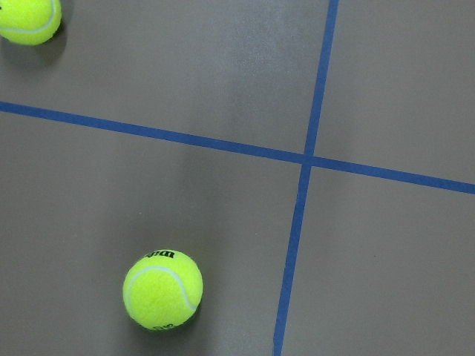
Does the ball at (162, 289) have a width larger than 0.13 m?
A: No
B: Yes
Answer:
A: No
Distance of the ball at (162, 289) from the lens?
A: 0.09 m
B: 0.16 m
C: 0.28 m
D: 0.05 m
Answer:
C: 0.28 m
